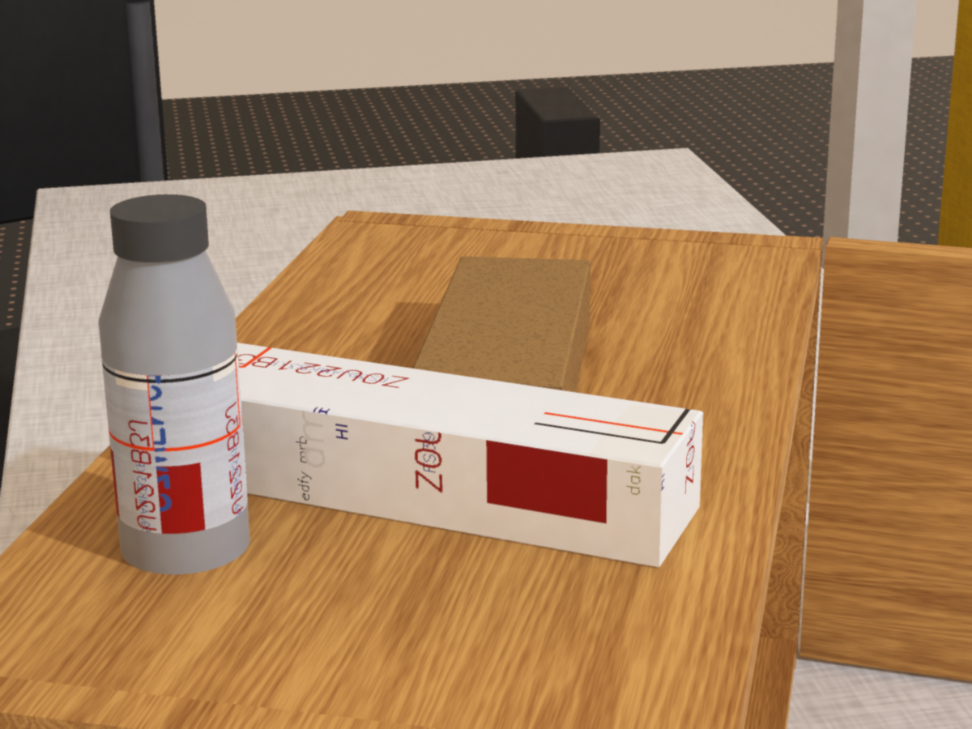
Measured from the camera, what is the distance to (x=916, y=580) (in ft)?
3.15

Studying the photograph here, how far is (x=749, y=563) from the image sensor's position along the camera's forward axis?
0.60 meters

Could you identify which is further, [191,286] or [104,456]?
[104,456]

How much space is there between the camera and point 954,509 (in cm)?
94.0

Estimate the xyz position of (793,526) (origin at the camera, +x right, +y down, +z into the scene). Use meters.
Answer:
(0.162, 0.085, 0.959)

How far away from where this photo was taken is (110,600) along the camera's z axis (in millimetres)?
583

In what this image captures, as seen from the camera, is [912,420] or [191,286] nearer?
[191,286]

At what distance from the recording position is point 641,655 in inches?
21.61

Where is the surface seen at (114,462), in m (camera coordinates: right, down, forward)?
(-0.121, 0.032, 0.595)

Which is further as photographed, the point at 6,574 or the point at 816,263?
the point at 816,263

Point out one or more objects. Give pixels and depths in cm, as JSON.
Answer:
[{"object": "box", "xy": [471, 454], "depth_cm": 61.1}]

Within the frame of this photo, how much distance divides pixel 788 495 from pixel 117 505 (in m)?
0.45

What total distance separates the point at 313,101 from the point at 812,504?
4172 mm

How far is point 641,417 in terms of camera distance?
0.62 meters

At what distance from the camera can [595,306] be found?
0.83 meters

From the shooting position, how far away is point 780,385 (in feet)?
2.43

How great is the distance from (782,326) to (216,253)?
935 millimetres

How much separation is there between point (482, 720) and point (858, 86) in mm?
1884
